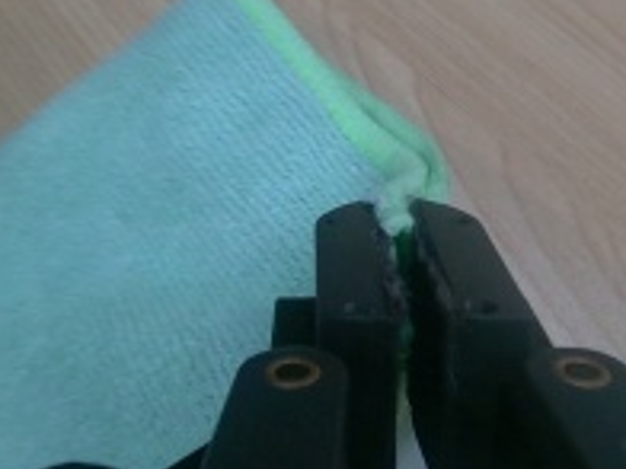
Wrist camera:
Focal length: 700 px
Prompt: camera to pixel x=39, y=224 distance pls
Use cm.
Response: approx. 16.9 centimetres

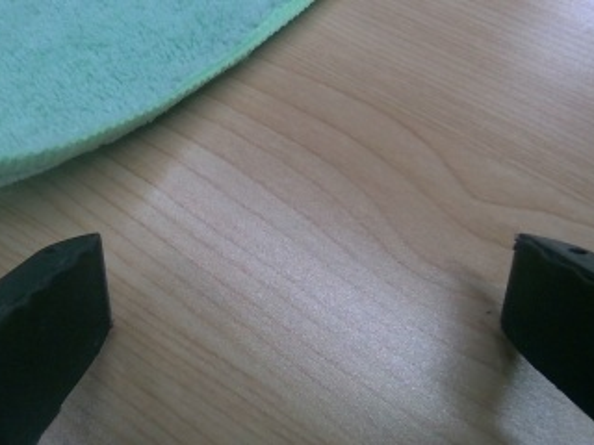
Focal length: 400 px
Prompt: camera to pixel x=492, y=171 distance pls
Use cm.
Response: approx. 12.0 centimetres

